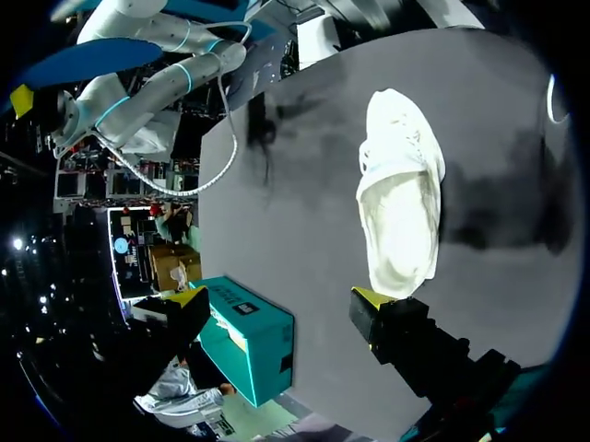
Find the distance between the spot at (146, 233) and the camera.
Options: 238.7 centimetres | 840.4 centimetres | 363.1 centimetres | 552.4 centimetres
363.1 centimetres
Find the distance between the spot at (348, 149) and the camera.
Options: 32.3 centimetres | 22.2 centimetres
32.3 centimetres
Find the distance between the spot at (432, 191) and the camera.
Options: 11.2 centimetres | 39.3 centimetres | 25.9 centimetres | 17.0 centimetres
17.0 centimetres
